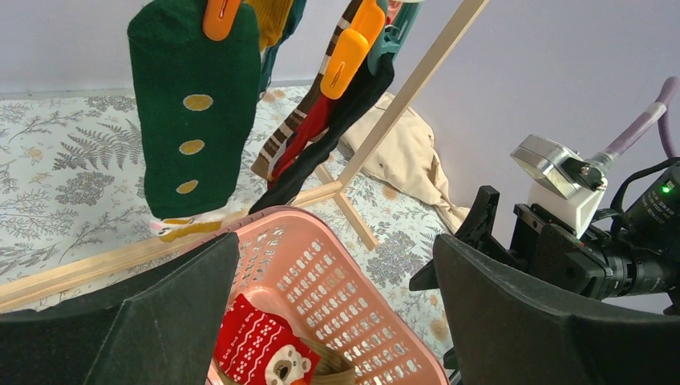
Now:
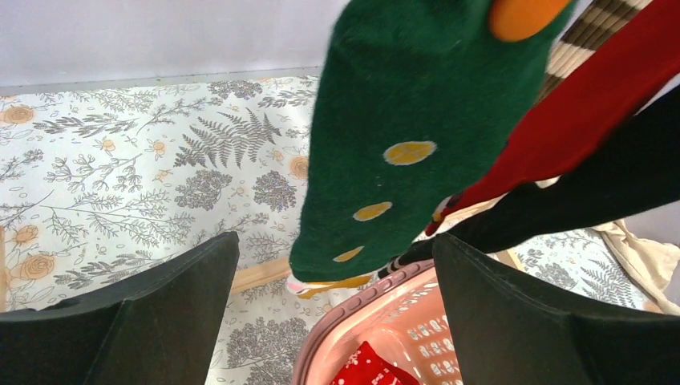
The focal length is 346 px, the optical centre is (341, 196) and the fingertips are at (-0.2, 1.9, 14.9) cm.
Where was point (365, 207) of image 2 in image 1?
[185, 142]
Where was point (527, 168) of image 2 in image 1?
[307, 130]
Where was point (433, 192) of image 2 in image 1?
[228, 133]
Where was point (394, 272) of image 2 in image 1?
[242, 219]
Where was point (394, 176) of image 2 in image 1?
[195, 119]
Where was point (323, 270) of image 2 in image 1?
[172, 204]
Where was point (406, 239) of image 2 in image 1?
[228, 177]
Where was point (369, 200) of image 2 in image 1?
[184, 135]
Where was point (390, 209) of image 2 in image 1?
[205, 147]
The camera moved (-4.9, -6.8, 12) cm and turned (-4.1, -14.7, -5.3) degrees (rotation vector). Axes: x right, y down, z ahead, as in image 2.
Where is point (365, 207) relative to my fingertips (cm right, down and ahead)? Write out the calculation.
Same point in image 1: (185, 142)
Lens distortion: small
With the camera's turn undone = (185, 142) rotated by (4.1, 14.7, 5.3) degrees = (287, 112)
Disparity in y = 112 - 207 = -95 px
Pixels from centre = 112 - 196 = -84 px
Depth = (focal length * move down - pixels from centre * move ahead) / disparity = (346 * (-6.8) - (-84) * 12) / (-95) = (-2352.8 - (-1008)) / (-95) = -1344.8 / (-95) = 14.2 cm
Right of the camera = (x - centre x) * depth / focal length = (365 - 341) * 14.2 / 346 = 1.0 cm
Down from the camera = (y - centre y) * depth / focal length = (207 - 196) * 14.2 / 346 = 0.5 cm
Offset = (right, down, depth) - fingertips = (1.0, 0.5, 14.2) - (-0.2, 1.9, 14.9) = (1.2, -1.4, -0.7) cm
Would closing now pinch that exact spot? maybe
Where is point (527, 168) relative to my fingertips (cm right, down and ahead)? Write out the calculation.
Same point in image 1: (307, 130)
Lens distortion: small
With the camera's turn undone = (307, 130) rotated by (4.1, 14.7, 5.3) degrees = (404, 104)
Disparity in x = 404 - 527 = -123 px
Pixels from centre = 404 - 341 = 63 px
Depth = (focal length * move right - pixels from centre * move ahead) / disparity = (346 * (-4.9) - 63 * 12) / (-123) = (-1695.4 - 756) / (-123) = -2451.4 / (-123) = 19.9 cm
Right of the camera = (x - centre x) * depth / focal length = (527 - 341) * 19.9 / 346 = 10.7 cm
Down from the camera = (y - centre y) * depth / focal length = (168 - 196) * 19.9 / 346 = -1.6 cm
Offset = (right, down, depth) - fingertips = (10.7, -1.6, 19.9) - (-0.2, 1.9, 14.9) = (10.9, -3.5, 5.0) cm
Would closing now pinch that exact spot? no
